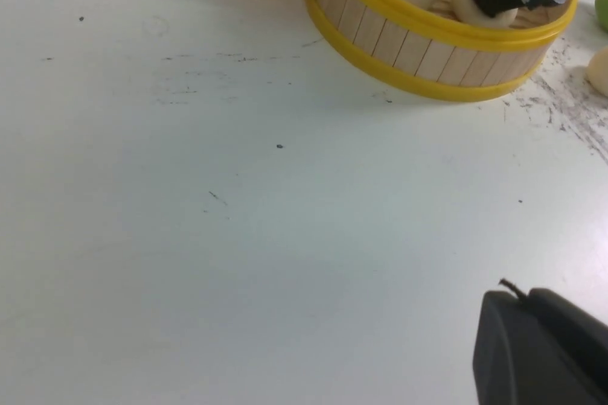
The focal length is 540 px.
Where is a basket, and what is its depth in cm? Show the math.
Pixel: (446, 60)
Endpoints: (308, 10), (545, 51)
Span in pixels = √((545 − 308)² + (51 − 10)²) = 241 px
Physical span ≈ 19.2 cm
Distance = focal length × physical span ÷ span in pixels = 540 × 19.2 ÷ 241 = 43.0 cm
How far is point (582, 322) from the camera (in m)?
0.102
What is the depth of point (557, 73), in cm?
48.7
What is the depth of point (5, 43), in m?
0.376
